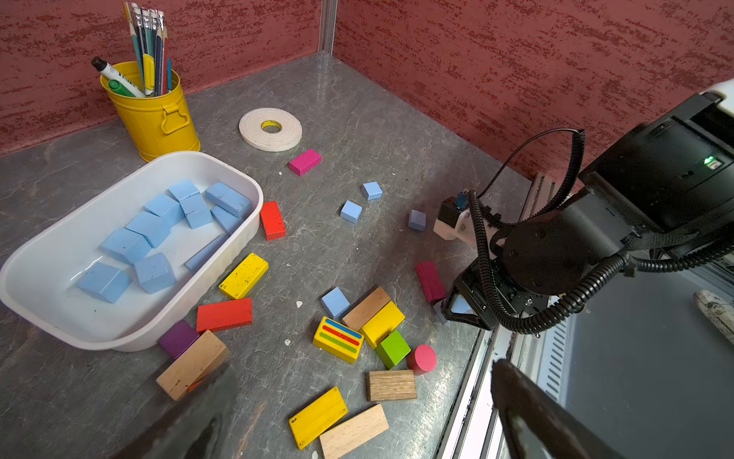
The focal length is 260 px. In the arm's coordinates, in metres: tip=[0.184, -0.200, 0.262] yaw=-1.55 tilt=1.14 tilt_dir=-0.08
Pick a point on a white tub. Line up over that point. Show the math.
White tub: at (80, 321)
Spot straight below the gripper: (317, 418)
Offset right in the picture ≈ -0.274 m
Offset up in the picture ≈ 0.083 m
Picture right, in the arm's axes = (cos(yaw), sin(yaw)) = (cos(-1.55), sin(-1.55)) = (0.021, -1.000)
Picture up, in the arm's axes = (-sin(yaw), cos(yaw)) = (1.000, 0.021)
Move = offset right × picture right + offset up × picture up = -0.274 × (0.021, -1.000) + 0.083 × (1.000, 0.021) = (0.077, 0.276) m
Target = tip + move = (0.184, -0.200) + (0.077, 0.276) = (0.261, 0.076) m
Distance to move = √(0.077² + 0.276²) = 0.287 m
Lined up already (within 0.02 m)? 0.287 ≥ 0.02, so no
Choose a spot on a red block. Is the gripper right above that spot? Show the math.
Red block: at (230, 314)
Spot straight below the gripper: (317, 418)
Offset right in the picture ≈ -0.117 m
Offset up in the picture ≈ 0.098 m
Picture right, in the arm's axes = (cos(yaw), sin(yaw)) = (cos(-1.55), sin(-1.55)) = (0.021, -1.000)
Picture up, in the arm's axes = (-sin(yaw), cos(yaw)) = (1.000, 0.021)
Move = offset right × picture right + offset up × picture up = -0.117 × (0.021, -1.000) + 0.098 × (1.000, 0.021) = (0.096, 0.119) m
Target = tip + move = (0.184, -0.200) + (0.096, 0.119) = (0.280, -0.081) m
Distance to move = √(0.096² + 0.119²) = 0.153 m
Lined up (within 0.02 m)? 0.153 ≥ 0.02, so no
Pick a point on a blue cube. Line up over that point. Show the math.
Blue cube: at (105, 281)
Spot straight below the gripper: (317, 418)
Offset right in the picture ≈ -0.254 m
Offset up in the picture ≈ 0.117 m
Picture right, in the arm's axes = (cos(yaw), sin(yaw)) = (cos(-1.55), sin(-1.55)) = (0.021, -1.000)
Picture up, in the arm's axes = (-sin(yaw), cos(yaw)) = (1.000, 0.021)
Move = offset right × picture right + offset up × picture up = -0.254 × (0.021, -1.000) + 0.117 × (1.000, 0.021) = (0.112, 0.256) m
Target = tip + move = (0.184, -0.200) + (0.112, 0.256) = (0.296, 0.056) m
Distance to move = √(0.112² + 0.256²) = 0.279 m
Lined up already (within 0.02 m)? 0.279 ≥ 0.02, so no
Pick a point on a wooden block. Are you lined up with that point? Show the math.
Wooden block: at (207, 352)
Spot straight below the gripper: (317, 418)
Offset right in the picture ≈ -0.125 m
Offset up in the picture ≈ 0.054 m
Picture right, in the arm's axes = (cos(yaw), sin(yaw)) = (cos(-1.55), sin(-1.55)) = (0.021, -1.000)
Picture up, in the arm's axes = (-sin(yaw), cos(yaw)) = (1.000, 0.021)
Move = offset right × picture right + offset up × picture up = -0.125 × (0.021, -1.000) + 0.054 × (1.000, 0.021) = (0.051, 0.126) m
Target = tip + move = (0.184, -0.200) + (0.051, 0.126) = (0.235, -0.074) m
Distance to move = √(0.051² + 0.126²) = 0.136 m
Lined up (within 0.02 m)? 0.136 ≥ 0.02, so no
